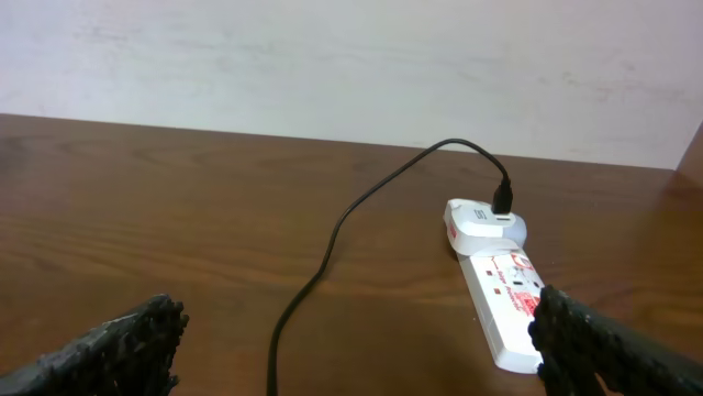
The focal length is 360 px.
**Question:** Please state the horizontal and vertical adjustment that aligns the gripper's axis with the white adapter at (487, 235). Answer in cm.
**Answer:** 12.5 cm to the right / 9.6 cm down

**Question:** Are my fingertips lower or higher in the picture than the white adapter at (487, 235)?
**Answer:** lower

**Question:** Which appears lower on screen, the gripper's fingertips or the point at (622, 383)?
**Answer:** the point at (622, 383)

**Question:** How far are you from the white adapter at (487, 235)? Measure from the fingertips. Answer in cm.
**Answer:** 26.2 cm

